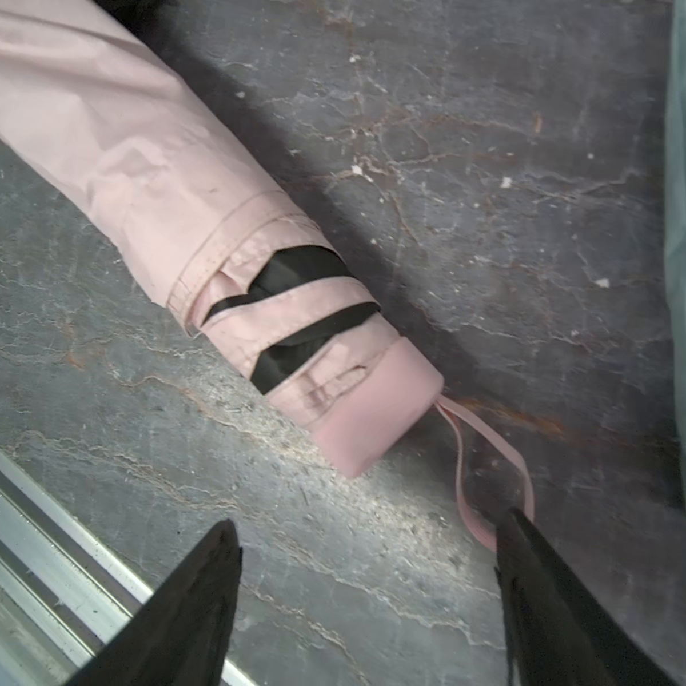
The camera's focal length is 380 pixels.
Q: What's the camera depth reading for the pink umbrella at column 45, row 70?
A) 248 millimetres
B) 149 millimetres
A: B
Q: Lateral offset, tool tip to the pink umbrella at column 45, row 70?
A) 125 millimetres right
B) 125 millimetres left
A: B
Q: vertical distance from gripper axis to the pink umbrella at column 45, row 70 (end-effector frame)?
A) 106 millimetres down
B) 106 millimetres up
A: B
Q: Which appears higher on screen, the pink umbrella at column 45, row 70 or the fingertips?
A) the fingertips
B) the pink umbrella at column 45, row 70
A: B
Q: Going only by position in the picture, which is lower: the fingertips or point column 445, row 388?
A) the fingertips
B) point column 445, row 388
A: A
